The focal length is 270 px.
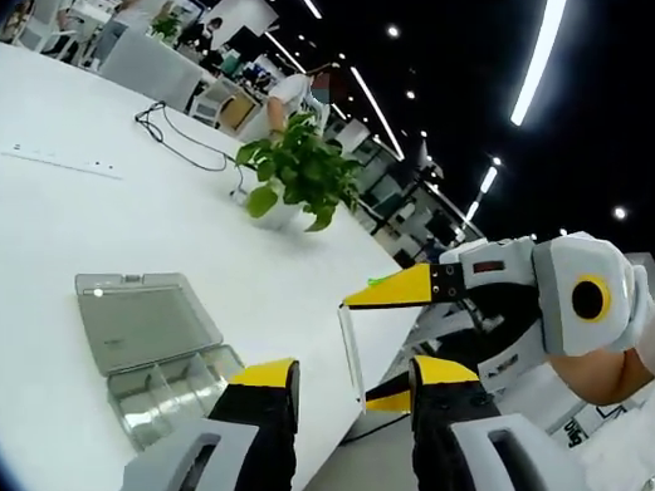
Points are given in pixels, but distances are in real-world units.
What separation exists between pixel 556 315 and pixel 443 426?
0.12m

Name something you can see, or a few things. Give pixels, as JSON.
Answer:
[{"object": "clear divider", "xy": [355, 359]}]

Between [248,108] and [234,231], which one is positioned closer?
[234,231]

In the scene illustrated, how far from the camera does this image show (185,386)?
0.768 ft

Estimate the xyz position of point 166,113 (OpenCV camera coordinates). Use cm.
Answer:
(-60.5, -47.8, 75.7)

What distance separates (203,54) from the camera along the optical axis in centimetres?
260.8

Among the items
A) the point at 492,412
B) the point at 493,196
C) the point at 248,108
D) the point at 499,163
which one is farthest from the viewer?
the point at 493,196

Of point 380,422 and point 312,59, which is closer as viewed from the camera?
point 380,422

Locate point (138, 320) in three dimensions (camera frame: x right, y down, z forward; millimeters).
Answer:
(-208, 81, 227)

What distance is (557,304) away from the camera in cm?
11.0

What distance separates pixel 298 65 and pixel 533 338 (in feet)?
20.46

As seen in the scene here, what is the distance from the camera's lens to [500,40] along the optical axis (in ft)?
5.32

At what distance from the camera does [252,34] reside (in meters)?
2.64

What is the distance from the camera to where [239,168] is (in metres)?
0.90

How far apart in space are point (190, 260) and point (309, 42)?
5.67m

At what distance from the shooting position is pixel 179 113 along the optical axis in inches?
34.24

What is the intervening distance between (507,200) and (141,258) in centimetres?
529.2

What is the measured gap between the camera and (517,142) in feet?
9.10
